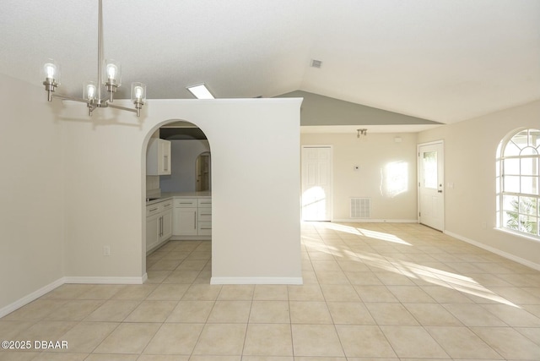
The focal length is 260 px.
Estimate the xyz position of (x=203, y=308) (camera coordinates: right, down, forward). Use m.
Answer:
(-0.70, 1.35, 2.78)

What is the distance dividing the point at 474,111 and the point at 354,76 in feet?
7.25

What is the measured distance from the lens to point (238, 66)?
3779 mm

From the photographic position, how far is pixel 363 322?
2.50 metres

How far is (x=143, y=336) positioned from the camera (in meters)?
2.31

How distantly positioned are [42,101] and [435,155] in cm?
736

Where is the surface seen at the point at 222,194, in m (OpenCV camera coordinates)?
(-0.61, 0.18, 3.38)

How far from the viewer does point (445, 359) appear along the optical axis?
1.99 m

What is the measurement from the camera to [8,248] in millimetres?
2650

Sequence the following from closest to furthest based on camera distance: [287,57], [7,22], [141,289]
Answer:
[7,22]
[141,289]
[287,57]

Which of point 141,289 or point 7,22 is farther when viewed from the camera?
point 141,289

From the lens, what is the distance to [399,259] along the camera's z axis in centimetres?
426

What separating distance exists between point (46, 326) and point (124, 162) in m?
1.84

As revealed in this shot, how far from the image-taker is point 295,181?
3.35 meters

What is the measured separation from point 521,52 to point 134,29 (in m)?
3.98

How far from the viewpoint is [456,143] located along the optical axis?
5.46 meters

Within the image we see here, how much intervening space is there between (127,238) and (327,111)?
4.81 metres

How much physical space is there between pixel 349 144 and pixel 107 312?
21.0 feet

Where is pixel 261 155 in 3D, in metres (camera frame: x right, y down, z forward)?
(-0.10, -0.31, 3.35)

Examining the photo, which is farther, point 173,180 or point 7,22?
point 173,180

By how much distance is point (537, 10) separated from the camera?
2.22 m

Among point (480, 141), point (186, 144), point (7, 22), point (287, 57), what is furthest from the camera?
point (186, 144)

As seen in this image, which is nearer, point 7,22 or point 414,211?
point 7,22
